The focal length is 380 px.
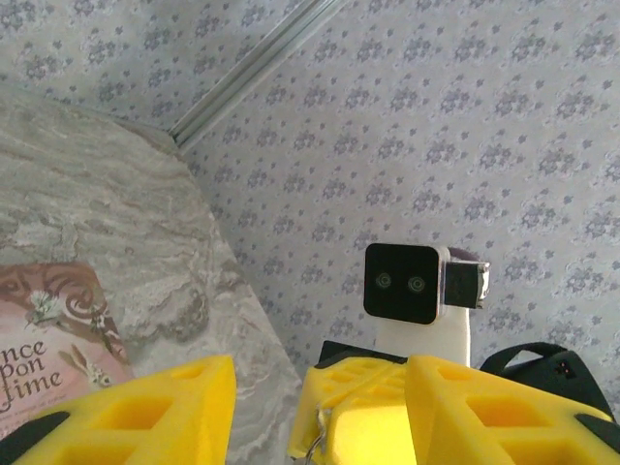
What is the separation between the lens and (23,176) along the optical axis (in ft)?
1.548

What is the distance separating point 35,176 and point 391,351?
0.510m

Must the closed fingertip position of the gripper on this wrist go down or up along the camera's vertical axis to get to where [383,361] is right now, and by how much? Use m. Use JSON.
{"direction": "down", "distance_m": 0.024}

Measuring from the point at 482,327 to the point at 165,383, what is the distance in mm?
651

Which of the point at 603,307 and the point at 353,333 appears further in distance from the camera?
the point at 353,333

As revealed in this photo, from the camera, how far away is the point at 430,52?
0.655 m

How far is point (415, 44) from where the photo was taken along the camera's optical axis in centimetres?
66.5

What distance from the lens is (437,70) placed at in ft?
2.136

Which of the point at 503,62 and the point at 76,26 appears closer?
the point at 76,26

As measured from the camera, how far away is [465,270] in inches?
7.57

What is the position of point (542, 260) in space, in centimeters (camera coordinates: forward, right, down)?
(59.5, 35.9, 4.3)

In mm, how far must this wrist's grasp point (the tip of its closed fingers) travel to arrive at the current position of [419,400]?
24

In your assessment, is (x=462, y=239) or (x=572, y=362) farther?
(x=462, y=239)

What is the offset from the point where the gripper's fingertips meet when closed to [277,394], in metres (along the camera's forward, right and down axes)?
(0.536, -0.063, 0.233)

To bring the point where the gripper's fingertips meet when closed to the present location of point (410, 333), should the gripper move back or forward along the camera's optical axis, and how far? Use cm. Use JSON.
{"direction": "forward", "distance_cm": 10.9}

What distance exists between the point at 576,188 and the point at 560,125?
100 mm

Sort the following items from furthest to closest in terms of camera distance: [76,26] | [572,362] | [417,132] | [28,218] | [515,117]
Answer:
[417,132] → [515,117] → [76,26] → [28,218] → [572,362]

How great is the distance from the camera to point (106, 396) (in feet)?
0.226

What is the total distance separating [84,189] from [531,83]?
0.695 meters

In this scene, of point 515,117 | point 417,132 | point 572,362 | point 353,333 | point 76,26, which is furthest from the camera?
point 353,333

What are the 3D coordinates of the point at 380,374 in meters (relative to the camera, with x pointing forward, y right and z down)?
(0.157, 0.027, 0.058)

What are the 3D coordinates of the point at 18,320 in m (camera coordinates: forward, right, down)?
(0.301, -0.237, 0.070)

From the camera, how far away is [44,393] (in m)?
0.287

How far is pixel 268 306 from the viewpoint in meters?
0.795

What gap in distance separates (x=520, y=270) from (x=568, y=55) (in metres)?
0.338

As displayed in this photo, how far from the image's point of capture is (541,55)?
1.930 ft

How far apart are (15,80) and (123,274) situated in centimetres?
33.4
